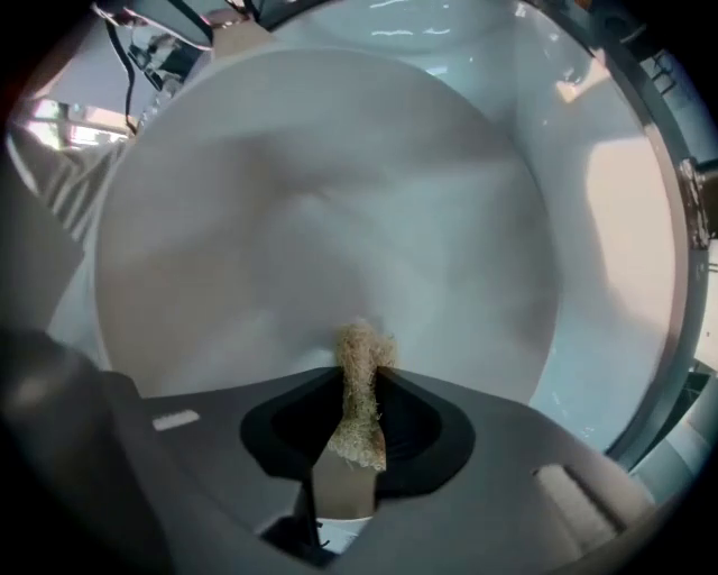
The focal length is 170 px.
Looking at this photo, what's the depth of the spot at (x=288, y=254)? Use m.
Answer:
0.126 metres
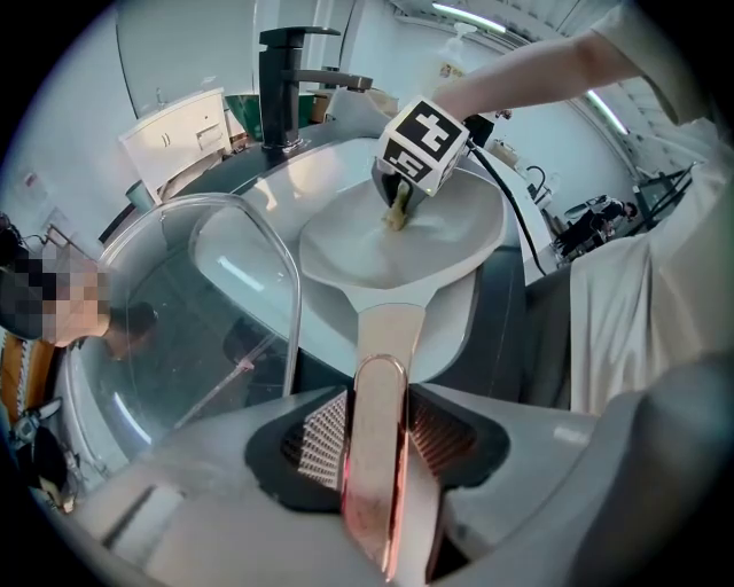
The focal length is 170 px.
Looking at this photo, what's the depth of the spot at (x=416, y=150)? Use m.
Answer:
0.125 metres
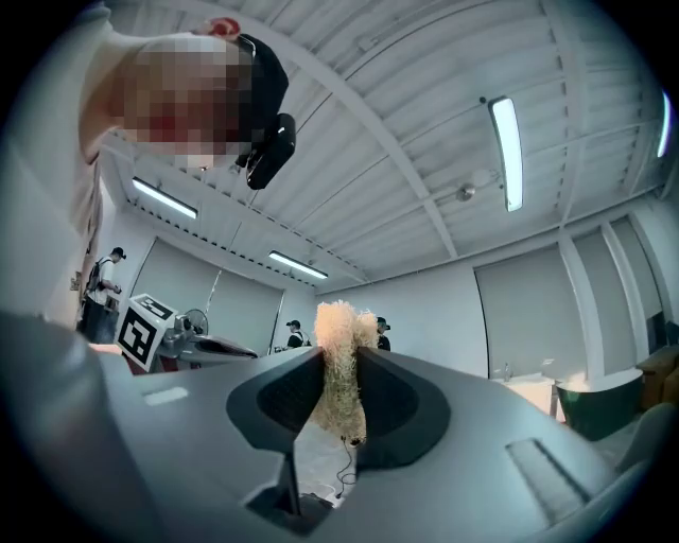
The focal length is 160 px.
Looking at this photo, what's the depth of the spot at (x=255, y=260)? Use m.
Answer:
3.502 metres
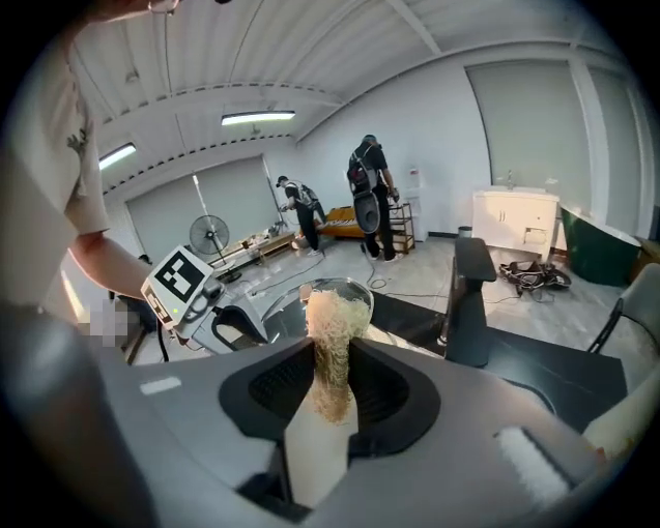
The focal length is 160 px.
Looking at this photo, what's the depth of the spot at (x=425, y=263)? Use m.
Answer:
1.739 metres
